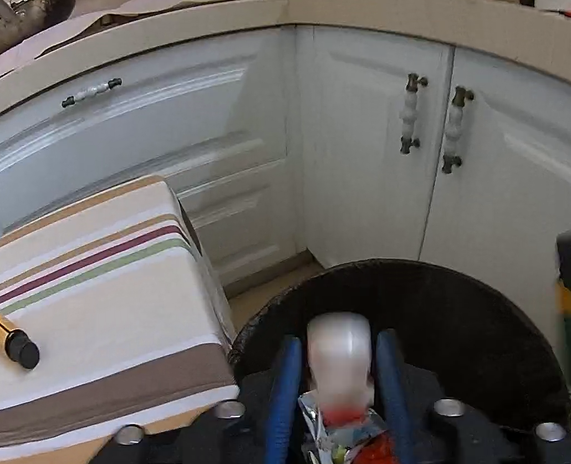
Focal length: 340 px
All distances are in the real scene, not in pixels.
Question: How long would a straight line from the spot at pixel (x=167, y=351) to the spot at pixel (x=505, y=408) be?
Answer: 0.294 meters

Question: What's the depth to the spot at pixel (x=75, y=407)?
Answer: 0.147 meters

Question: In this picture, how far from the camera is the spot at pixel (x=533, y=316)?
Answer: 0.349 meters

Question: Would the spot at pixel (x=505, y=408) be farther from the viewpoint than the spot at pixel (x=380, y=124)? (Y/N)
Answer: N

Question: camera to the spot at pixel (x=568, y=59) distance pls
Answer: 0.192 meters

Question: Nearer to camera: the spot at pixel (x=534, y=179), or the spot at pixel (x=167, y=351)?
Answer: The spot at pixel (x=167, y=351)

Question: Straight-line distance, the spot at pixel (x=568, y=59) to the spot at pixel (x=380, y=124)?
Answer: 0.335 meters

